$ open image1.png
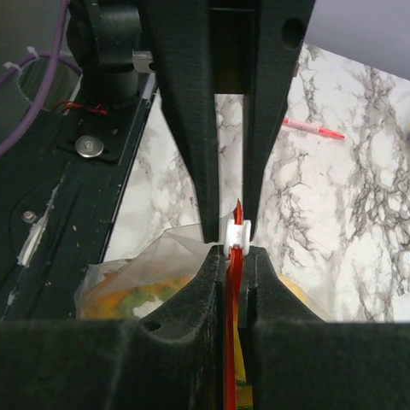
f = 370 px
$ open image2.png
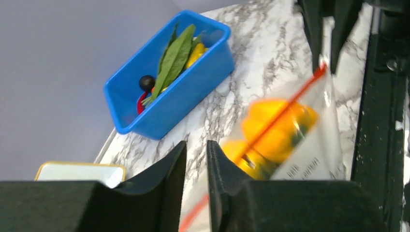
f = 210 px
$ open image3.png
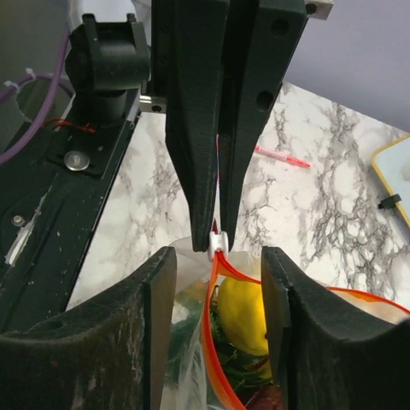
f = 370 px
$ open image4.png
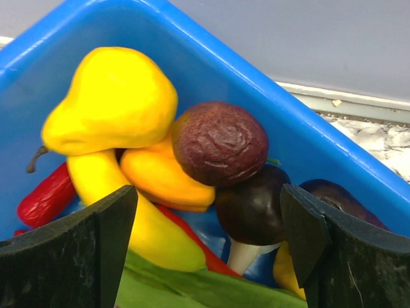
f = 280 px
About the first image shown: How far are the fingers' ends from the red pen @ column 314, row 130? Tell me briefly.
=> Close to 42.9 cm.
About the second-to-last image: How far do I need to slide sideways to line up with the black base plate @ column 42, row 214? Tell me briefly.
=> It comes to 20.9 cm to the left.
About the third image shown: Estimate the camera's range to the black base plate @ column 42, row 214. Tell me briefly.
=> It's about 41.4 cm away.
